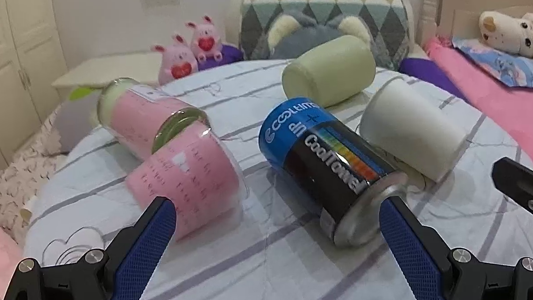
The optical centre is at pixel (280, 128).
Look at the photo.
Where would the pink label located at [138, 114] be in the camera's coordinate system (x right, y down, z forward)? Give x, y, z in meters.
[-0.117, -0.006, 0.211]
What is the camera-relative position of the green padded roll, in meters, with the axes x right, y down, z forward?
[0.066, -0.058, 0.301]
